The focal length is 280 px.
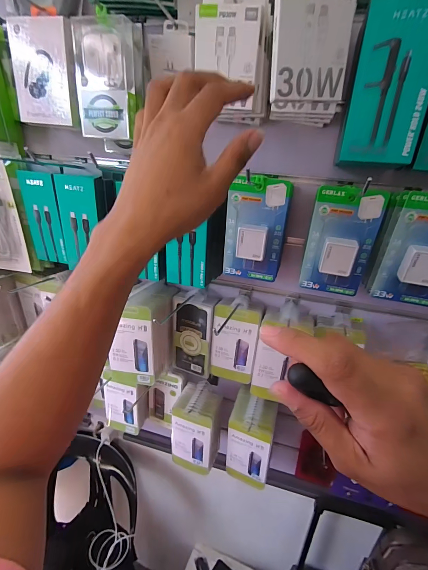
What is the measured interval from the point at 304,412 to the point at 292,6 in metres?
0.38

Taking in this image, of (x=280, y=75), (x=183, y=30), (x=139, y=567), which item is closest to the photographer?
(x=280, y=75)

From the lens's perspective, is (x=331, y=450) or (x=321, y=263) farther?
(x=321, y=263)

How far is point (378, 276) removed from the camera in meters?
0.39

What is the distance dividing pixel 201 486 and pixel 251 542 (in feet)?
0.85

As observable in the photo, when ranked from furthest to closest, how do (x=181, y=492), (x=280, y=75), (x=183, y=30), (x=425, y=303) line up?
(x=181, y=492)
(x=183, y=30)
(x=425, y=303)
(x=280, y=75)

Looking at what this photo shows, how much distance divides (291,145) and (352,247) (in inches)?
8.27

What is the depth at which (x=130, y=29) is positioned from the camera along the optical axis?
1.332ft

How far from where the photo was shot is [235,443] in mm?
560

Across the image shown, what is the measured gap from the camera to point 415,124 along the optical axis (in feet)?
1.03

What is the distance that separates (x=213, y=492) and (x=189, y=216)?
1005mm

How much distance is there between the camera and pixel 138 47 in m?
0.43

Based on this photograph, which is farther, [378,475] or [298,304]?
[298,304]

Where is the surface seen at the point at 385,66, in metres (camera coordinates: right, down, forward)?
(0.184, -0.232, 0.310)

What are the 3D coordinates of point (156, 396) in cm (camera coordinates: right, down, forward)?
(-14.1, 27.9, 69.3)

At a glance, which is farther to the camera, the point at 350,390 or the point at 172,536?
the point at 172,536

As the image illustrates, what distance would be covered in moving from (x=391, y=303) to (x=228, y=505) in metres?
0.86

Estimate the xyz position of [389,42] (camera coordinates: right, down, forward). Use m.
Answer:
(0.182, -0.250, 0.302)

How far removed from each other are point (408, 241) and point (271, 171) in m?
0.24

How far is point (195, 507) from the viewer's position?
924 mm

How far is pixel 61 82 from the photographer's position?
17.52 inches

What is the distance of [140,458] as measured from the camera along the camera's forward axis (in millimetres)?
903

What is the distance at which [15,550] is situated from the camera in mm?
199
